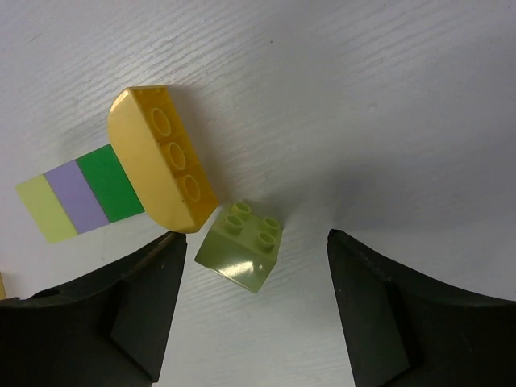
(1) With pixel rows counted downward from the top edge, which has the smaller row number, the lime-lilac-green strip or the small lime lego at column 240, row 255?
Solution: The lime-lilac-green strip.
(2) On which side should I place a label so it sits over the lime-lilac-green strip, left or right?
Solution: Left.
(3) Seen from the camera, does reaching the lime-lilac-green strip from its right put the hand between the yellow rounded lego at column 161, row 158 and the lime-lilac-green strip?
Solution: Yes.
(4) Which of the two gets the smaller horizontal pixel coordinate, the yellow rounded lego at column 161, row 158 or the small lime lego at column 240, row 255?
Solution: The yellow rounded lego.
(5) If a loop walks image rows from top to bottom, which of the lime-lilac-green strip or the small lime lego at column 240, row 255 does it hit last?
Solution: The small lime lego.
